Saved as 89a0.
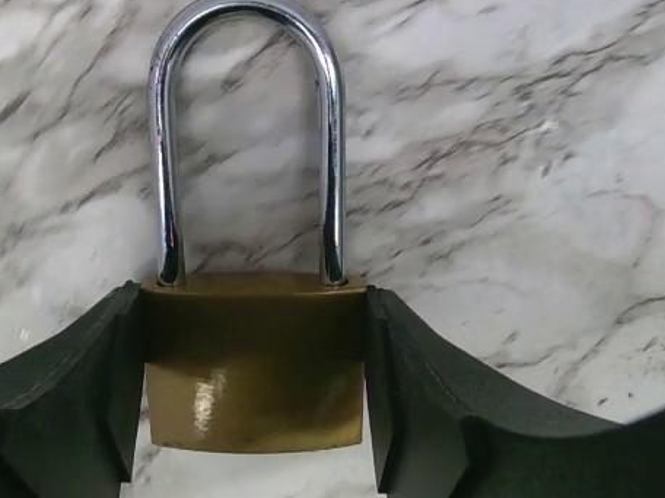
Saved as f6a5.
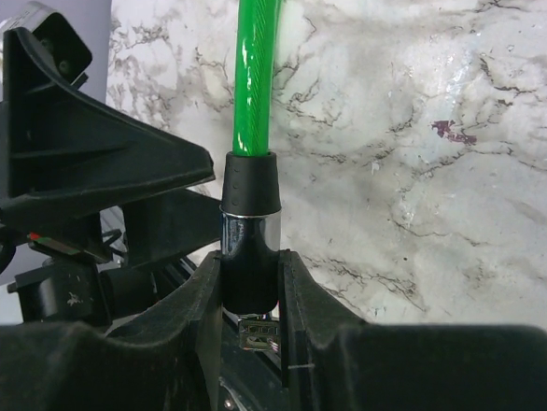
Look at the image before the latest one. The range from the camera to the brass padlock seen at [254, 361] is 138 mm.
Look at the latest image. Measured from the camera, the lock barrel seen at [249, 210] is 120 mm away.
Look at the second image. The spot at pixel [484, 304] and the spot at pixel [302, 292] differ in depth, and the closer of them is the spot at pixel [302, 292].
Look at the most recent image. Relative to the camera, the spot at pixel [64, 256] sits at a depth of 197 mm.
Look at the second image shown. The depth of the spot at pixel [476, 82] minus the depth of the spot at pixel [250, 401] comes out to -161 mm.
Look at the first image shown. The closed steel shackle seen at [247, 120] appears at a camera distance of 139 mm.
